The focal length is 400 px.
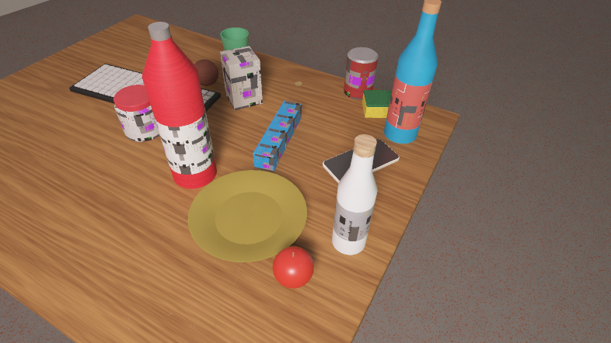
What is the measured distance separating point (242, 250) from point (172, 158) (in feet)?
0.720

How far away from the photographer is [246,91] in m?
0.948

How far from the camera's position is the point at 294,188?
30.21 inches

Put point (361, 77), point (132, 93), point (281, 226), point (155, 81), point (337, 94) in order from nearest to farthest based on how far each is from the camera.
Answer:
point (155, 81), point (281, 226), point (132, 93), point (361, 77), point (337, 94)

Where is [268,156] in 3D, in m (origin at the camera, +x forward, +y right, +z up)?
(0.799, -0.074, 0.030)

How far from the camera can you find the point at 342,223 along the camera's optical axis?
0.635 meters

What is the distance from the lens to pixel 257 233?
2.317 ft

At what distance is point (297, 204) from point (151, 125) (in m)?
0.373

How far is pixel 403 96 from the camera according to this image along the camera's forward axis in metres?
0.815

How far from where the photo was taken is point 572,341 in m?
1.412

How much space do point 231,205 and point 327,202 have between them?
184 millimetres

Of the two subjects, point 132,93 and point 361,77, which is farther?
point 361,77

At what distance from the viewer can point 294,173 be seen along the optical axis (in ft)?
2.696

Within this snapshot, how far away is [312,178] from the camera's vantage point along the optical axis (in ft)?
2.663

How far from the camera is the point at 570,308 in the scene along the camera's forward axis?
4.930 ft

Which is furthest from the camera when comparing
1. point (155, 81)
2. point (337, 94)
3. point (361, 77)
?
point (337, 94)

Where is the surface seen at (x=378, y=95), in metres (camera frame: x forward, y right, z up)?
(0.960, 0.175, 0.182)

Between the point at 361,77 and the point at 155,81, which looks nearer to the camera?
the point at 155,81

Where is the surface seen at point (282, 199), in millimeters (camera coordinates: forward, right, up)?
(760, -44, -53)

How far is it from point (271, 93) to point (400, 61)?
365 millimetres

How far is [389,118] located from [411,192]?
0.599 feet

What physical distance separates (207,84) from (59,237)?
0.504 m
